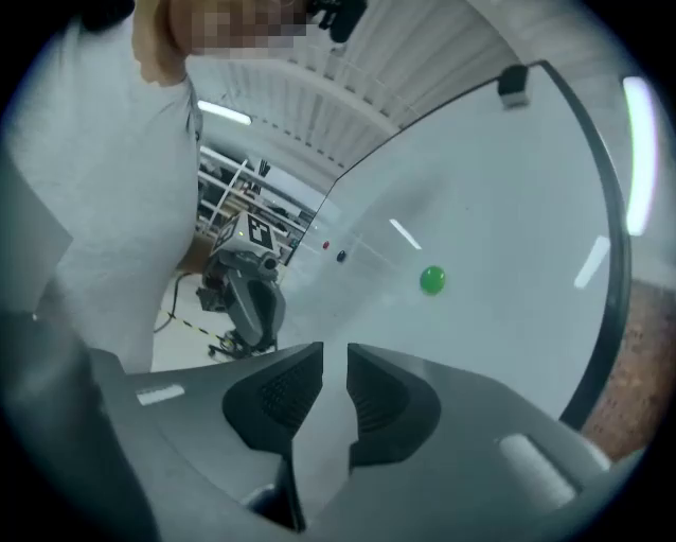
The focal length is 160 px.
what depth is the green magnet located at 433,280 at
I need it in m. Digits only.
0.174
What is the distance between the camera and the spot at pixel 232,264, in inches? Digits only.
7.9
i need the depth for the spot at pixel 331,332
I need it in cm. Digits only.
29.9
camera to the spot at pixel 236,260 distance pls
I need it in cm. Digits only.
20.6
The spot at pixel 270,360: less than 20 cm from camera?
yes
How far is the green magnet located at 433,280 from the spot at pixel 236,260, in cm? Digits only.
26.1
